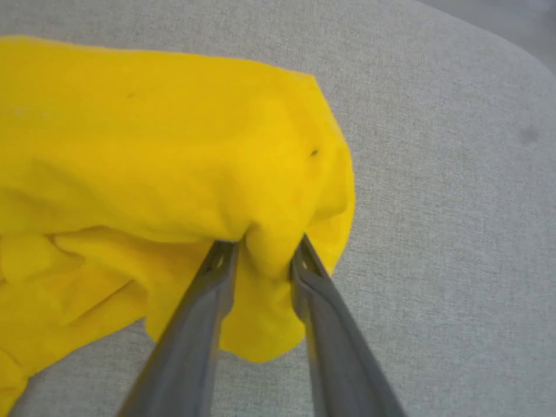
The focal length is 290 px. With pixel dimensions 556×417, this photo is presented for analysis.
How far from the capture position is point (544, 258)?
205 millimetres

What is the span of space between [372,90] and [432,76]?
0.200 ft

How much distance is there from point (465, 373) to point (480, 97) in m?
0.195

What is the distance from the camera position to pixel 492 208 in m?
0.202

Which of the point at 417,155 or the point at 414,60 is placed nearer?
the point at 417,155

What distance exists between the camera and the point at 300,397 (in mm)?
134

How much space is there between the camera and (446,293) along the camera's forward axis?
0.174 meters

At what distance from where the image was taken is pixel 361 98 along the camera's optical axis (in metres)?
0.191

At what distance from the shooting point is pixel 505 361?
0.178 meters

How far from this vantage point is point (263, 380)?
13.2 centimetres

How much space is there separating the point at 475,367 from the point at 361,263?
0.095 meters

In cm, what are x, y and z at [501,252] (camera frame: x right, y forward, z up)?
(14.6, 19.5, -2.9)

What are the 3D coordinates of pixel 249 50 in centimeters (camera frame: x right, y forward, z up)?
(-1.7, 17.6, 9.9)

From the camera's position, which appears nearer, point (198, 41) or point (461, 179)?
point (198, 41)

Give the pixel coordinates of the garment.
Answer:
[112,150]

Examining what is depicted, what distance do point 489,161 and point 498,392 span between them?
0.149 m

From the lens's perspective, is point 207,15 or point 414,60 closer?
point 207,15

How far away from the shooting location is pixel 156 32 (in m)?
0.160
